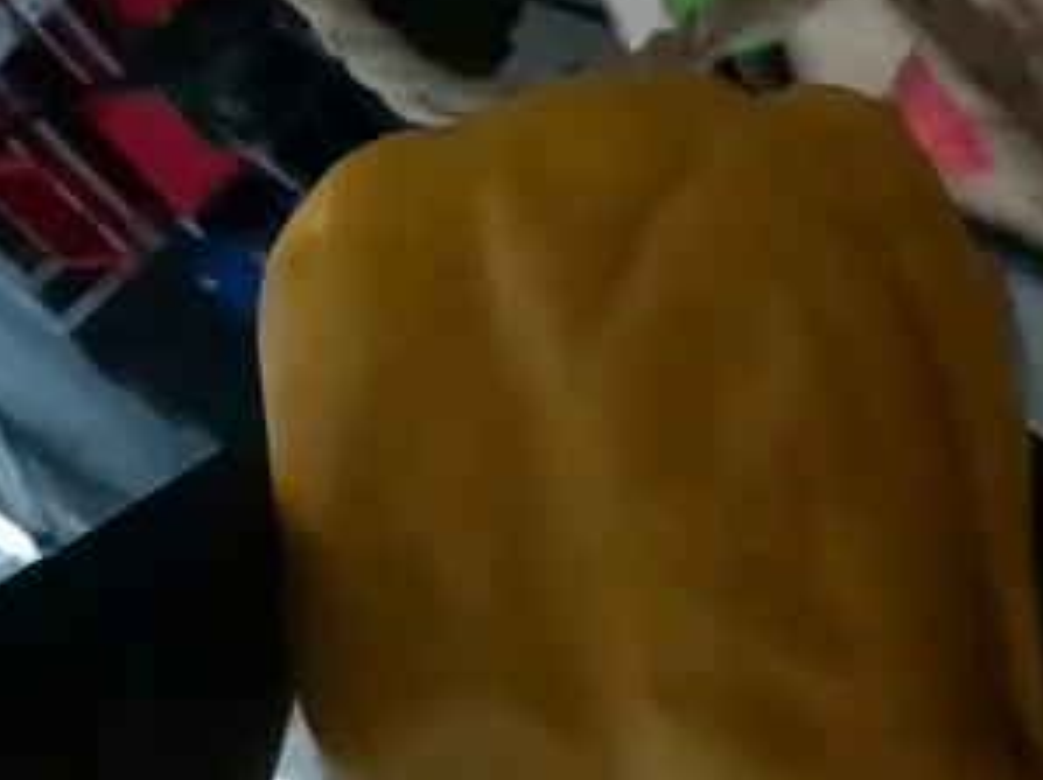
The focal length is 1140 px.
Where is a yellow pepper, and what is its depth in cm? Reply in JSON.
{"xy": [652, 442], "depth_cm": 8.1}
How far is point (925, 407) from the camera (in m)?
0.083
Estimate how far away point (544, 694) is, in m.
0.083
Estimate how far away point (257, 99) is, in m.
0.439
